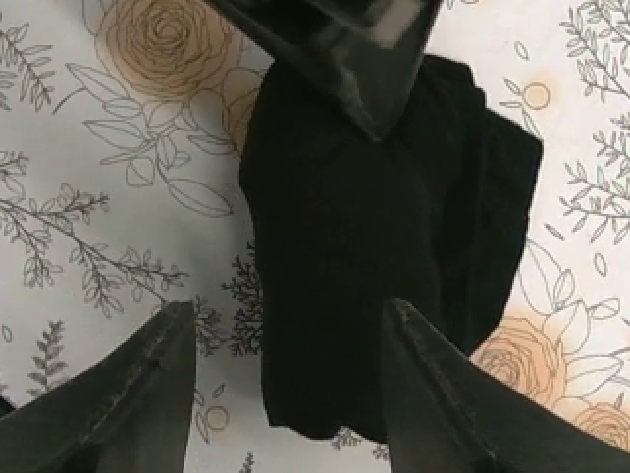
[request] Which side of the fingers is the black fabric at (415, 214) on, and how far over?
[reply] 31 mm right
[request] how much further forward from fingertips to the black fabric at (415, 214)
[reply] 42 mm
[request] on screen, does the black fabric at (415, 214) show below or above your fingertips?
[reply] above
